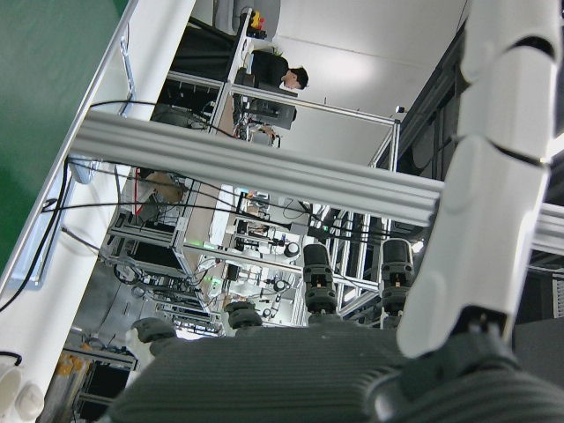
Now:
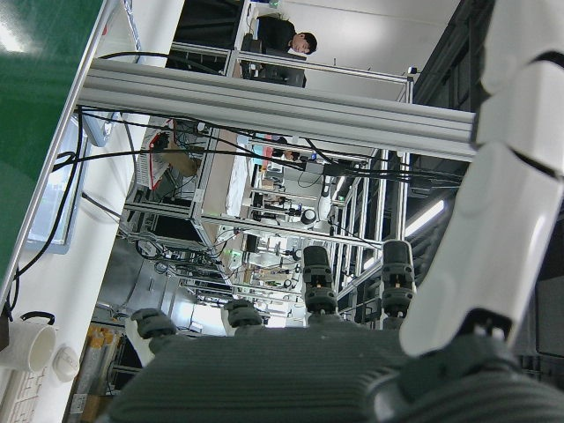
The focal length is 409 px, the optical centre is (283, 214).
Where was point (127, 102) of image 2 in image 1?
[118, 155]
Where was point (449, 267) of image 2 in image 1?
on the gripper
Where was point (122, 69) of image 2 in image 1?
[115, 121]
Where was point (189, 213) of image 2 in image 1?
[171, 241]
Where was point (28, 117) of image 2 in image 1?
[13, 186]
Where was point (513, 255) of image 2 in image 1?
moved
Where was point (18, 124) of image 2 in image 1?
[3, 195]
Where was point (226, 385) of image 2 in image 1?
on the gripper
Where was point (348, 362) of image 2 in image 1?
on the gripper
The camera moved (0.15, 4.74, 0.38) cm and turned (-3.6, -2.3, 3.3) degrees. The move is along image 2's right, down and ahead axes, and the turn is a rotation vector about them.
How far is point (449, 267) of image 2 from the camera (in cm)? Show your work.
Same point in image 1: it moves with the camera, so can't triangulate
Depth by eye ≈ 9.6 cm
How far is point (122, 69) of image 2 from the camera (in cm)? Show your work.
Same point in image 1: (115, 121)
Lens distortion: small
Without the rotation = (115, 121) rotated by (3.6, 2.3, -3.3) degrees = (126, 105)
Parallax in y = 105 - 69 = 36 px
Pixels from centre = 105 - 214 = -109 px
Depth = (focal length · move down - pixels from centre · move ahead) / parallax = (409 · 4.74 - (-109) · 0.38) / 36 = (1938.66 - (-41.42)) / 36 = 1980.08 / 36 = 55.0 cm
